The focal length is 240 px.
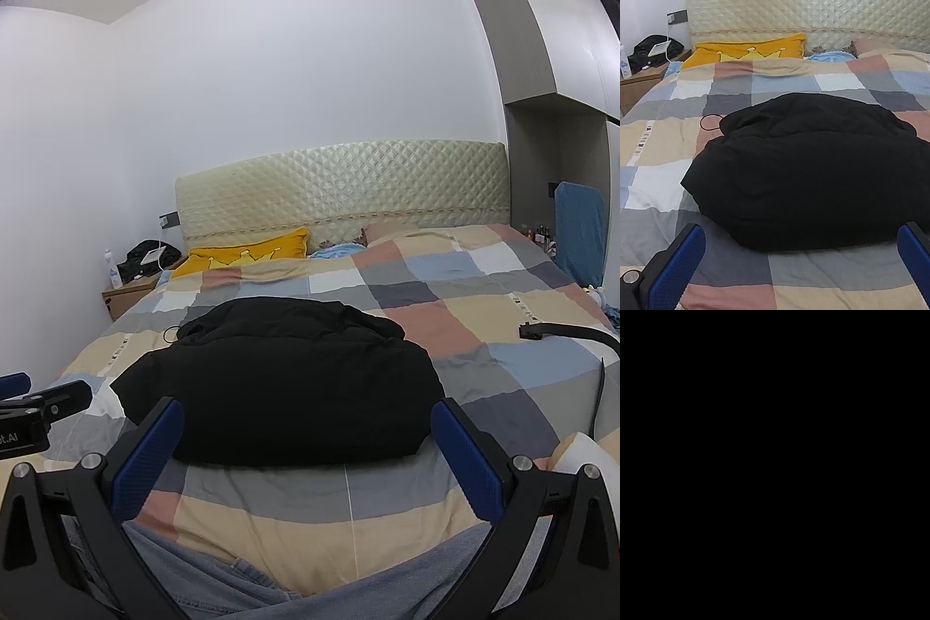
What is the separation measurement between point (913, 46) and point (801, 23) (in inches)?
26.92

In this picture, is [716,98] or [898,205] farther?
[716,98]

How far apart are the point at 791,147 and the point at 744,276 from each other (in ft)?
0.78

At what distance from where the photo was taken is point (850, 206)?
35.5 centimetres

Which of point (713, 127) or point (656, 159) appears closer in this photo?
point (656, 159)

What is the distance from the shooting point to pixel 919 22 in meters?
1.06

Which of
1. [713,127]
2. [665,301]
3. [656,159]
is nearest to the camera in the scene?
[665,301]

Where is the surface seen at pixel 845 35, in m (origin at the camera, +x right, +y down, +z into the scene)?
(0.386, -0.688, 1.208)

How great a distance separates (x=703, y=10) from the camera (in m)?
1.20

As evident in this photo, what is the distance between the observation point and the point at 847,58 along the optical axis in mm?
1141

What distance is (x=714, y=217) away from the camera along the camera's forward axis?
37.2 cm

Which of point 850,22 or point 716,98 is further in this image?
point 850,22

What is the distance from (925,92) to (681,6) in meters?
1.51

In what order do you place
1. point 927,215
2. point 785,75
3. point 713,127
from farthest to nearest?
point 785,75 → point 713,127 → point 927,215

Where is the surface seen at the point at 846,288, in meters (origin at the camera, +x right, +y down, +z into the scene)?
(0.115, 0.224, 0.345)

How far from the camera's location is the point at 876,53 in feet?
3.43

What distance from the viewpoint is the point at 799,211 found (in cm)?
35.7

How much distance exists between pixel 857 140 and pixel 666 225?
0.41 metres

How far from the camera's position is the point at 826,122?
428 millimetres

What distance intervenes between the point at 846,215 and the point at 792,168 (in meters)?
0.11

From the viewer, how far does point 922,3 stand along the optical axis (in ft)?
3.24

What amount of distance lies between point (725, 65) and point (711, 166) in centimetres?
79.7

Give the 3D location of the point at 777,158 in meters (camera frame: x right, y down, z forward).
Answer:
(0.004, 0.006, 0.371)
